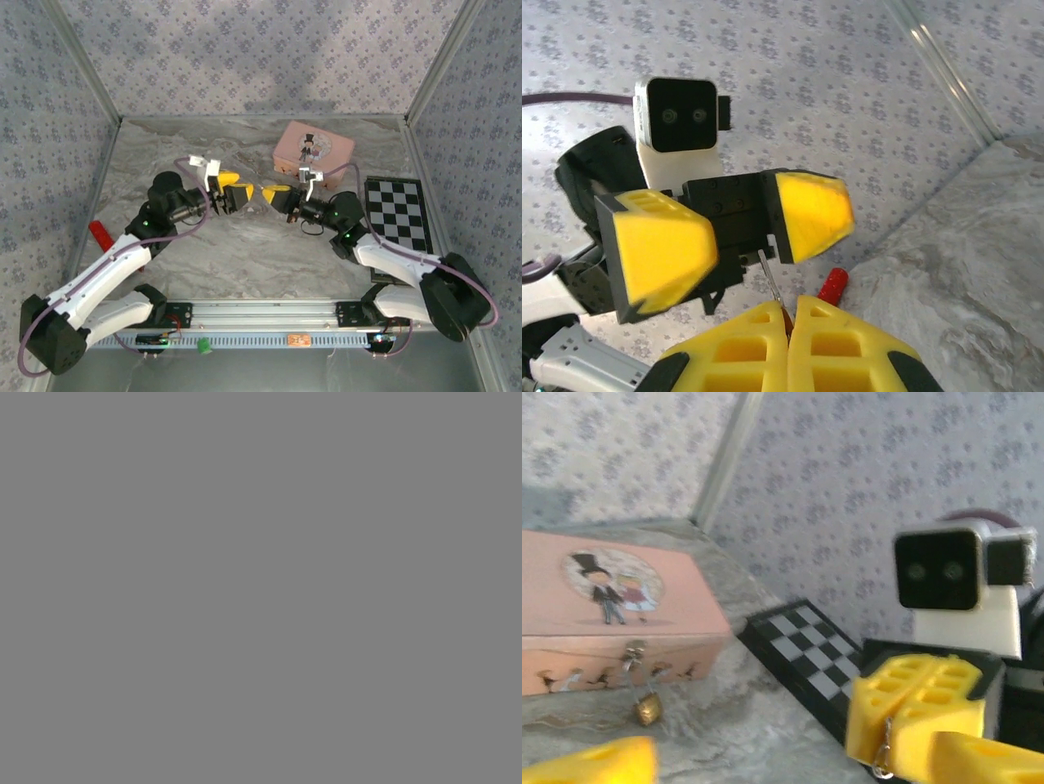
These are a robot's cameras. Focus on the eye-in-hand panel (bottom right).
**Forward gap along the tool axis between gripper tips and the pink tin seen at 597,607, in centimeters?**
About 28.9 cm, forward only.

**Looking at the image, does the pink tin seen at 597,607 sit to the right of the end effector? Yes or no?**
no

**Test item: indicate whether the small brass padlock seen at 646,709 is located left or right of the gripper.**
Hmm, left.

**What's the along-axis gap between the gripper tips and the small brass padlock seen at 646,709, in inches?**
Approximately 10.0 in.

